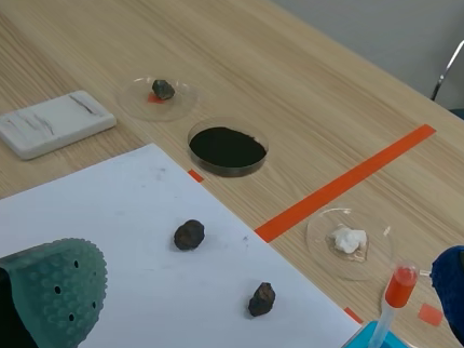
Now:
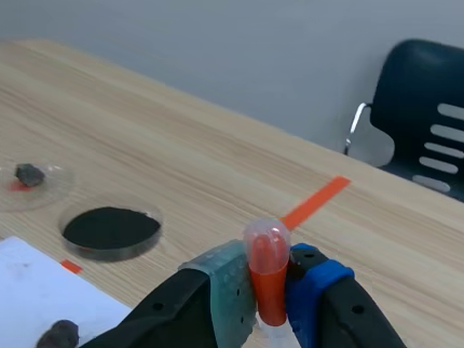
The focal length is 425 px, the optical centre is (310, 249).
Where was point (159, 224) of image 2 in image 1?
[265, 149]
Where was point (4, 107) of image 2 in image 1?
[139, 17]
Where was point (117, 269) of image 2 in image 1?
[230, 184]
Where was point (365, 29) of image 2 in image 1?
out of view
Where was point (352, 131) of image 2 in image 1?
[448, 67]
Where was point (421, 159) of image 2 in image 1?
out of view
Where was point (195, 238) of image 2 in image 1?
[293, 166]
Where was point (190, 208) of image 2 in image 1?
[290, 137]
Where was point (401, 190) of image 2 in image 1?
out of view
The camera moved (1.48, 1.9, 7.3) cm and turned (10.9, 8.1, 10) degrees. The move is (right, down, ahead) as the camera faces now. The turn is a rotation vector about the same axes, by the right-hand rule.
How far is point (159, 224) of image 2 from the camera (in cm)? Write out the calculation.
Same point in image 1: (265, 149)
Lens distortion: small
With the camera's turn undone = (265, 149) rotated by (-10.9, -8.1, -10) degrees = (195, 244)
Disparity in x = 195 - 159 = 36 px
Pixels from centre = 195 - 310 = -115 px
Depth = (focal length · move right - pixels from centre · move ahead) / disparity = (425 · 1.48 - (-115) · 7.3) / 36 = (629 - (-839.5)) / 36 = 1468.5 / 36 = 40.8 cm
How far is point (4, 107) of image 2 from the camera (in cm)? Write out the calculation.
Same point in image 1: (139, 17)
Lens distortion: too large to triangulate
Depth by eye ≈ 54.6 cm
